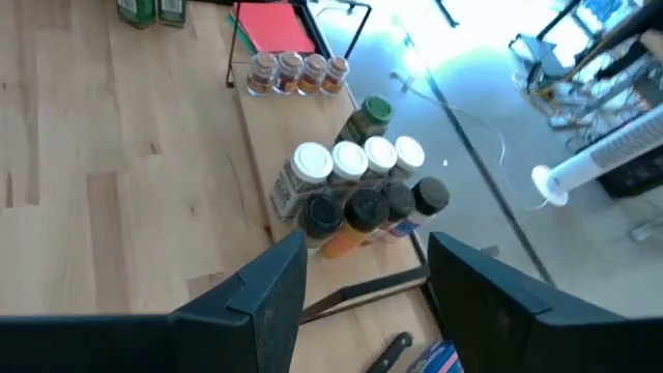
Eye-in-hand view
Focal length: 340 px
In a y-up frame laid over the photo, is the y component of the offset vector from the taller green-lidded jar seen at 369,119 toward the black-handled knife seen at 397,350 positive or negative?
=> negative
Sweeping your gaze up the frame from its lower edge, which would you notice first, the taller green-lidded jar seen at 369,119 or the black-handled knife seen at 397,350?
=> the black-handled knife
